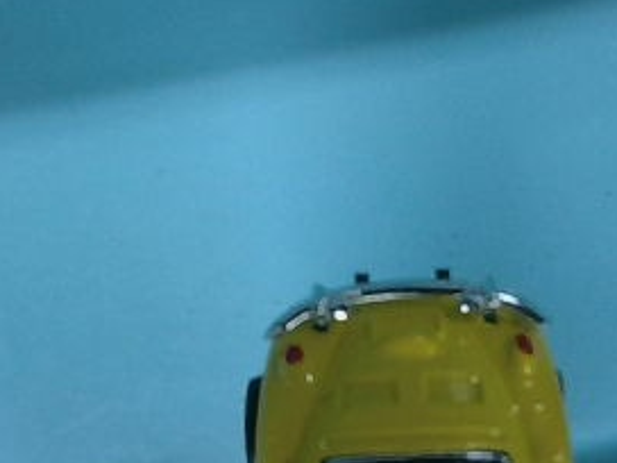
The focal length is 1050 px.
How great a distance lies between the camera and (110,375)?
0.817 feet

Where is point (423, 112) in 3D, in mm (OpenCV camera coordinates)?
(25, -26, 229)

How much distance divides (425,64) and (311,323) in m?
0.08

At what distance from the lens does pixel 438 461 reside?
0.485 feet

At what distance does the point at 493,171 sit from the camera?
232 mm

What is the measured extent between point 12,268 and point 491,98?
11.5cm

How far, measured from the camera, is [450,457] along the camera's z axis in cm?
14.8

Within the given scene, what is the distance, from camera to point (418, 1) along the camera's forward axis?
0.22 metres

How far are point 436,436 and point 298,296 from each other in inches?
3.75

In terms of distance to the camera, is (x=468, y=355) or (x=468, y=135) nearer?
(x=468, y=355)

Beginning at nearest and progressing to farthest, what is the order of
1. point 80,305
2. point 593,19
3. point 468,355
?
point 468,355, point 593,19, point 80,305

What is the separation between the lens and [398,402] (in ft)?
0.50

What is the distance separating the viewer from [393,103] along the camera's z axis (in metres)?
0.23

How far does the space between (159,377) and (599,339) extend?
104 millimetres

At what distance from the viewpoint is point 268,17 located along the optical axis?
0.741 feet

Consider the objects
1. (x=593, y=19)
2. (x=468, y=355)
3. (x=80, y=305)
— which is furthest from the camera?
(x=80, y=305)

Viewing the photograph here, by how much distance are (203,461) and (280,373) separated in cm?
10.1

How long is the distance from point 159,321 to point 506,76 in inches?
3.80

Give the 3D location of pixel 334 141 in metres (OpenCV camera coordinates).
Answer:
(0.006, -0.020, 0.232)

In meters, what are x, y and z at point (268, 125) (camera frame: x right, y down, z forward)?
(-0.009, -0.023, 0.232)

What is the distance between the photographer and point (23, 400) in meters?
0.25

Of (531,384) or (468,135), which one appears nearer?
(531,384)

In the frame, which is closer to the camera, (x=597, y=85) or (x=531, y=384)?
(x=531, y=384)
